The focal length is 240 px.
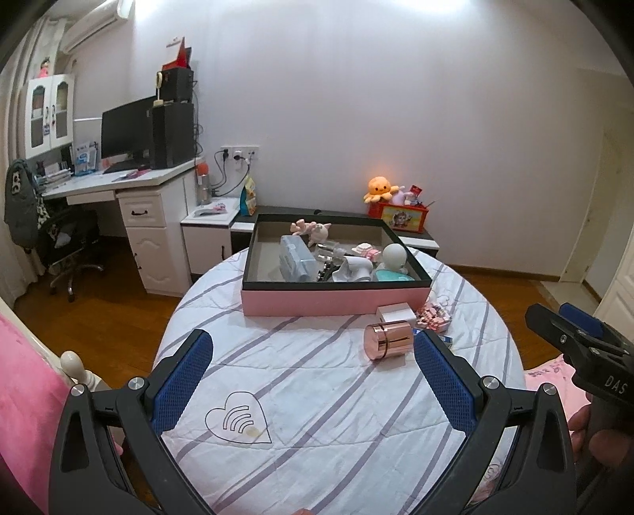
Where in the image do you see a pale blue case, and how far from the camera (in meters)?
[295, 258], 0.355 meters

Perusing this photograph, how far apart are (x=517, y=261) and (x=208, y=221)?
8.598 feet

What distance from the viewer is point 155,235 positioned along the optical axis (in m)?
1.084

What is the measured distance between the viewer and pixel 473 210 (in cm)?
153.1

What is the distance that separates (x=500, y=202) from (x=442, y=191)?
59.6 centimetres

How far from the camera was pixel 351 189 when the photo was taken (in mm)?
1499

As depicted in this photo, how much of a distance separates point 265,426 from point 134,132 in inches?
68.31

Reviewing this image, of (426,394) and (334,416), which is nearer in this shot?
(334,416)

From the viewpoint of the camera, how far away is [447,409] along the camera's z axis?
0.224ft

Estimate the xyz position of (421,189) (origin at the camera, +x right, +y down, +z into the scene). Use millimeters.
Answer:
(721, -465, 1443)

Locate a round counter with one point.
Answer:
[317, 396]

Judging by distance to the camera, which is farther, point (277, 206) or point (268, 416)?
point (277, 206)

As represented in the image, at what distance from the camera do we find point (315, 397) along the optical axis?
9.17 inches

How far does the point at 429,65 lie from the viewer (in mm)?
1025

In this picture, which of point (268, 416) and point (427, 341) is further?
point (268, 416)

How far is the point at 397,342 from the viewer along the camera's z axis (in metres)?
0.270

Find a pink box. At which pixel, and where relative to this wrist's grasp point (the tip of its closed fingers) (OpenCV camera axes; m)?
[335,303], offset (0.034, 0.025, 0.205)

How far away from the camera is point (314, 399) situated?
23.1cm

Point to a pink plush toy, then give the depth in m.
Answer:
(311, 229), 0.479 m

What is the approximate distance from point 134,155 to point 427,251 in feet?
6.497

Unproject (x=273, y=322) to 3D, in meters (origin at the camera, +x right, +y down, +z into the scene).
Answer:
(-0.052, 0.085, 0.325)
